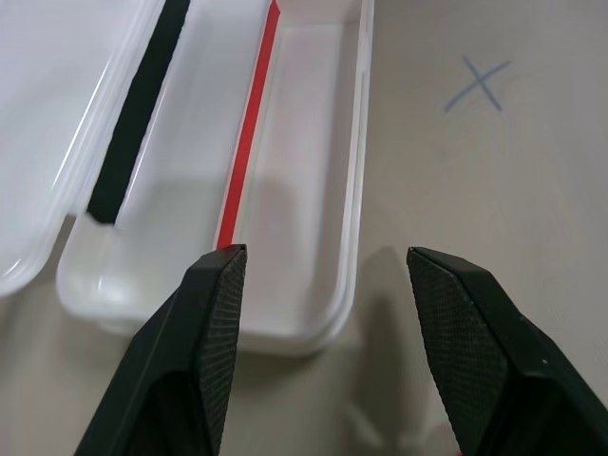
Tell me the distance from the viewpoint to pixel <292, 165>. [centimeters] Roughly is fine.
15 cm

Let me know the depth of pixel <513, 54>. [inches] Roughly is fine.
6 in

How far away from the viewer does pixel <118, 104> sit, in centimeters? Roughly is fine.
14 cm

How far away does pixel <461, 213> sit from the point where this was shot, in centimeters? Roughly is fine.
13 cm

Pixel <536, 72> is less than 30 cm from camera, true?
Yes

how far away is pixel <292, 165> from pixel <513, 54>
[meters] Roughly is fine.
0.11 m

